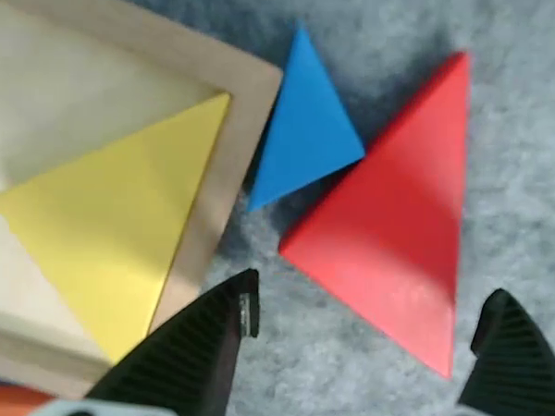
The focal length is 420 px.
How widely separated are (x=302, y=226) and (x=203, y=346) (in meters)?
0.039

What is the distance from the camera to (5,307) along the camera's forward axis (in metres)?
0.132

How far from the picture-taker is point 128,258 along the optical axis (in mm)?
116

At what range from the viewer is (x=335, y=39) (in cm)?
10.2

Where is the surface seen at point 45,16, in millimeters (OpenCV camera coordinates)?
(-53, -44, 97)

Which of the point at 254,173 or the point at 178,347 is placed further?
the point at 254,173

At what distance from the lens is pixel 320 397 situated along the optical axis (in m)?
0.145

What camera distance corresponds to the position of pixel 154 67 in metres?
0.102

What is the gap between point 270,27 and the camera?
0.333 feet

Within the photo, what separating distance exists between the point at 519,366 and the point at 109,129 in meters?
0.109

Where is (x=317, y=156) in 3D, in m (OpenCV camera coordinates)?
(0.010, -0.013, 0.104)

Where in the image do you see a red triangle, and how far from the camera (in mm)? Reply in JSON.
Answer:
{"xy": [395, 233], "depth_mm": 109}

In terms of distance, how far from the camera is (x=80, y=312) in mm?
123

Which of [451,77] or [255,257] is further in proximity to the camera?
[255,257]

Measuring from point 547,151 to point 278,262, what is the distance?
7.9 centimetres

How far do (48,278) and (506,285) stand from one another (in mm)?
133

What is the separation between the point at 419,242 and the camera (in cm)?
11.0

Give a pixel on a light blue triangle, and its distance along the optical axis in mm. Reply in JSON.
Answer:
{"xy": [303, 125], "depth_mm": 102}

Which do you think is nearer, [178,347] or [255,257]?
[178,347]
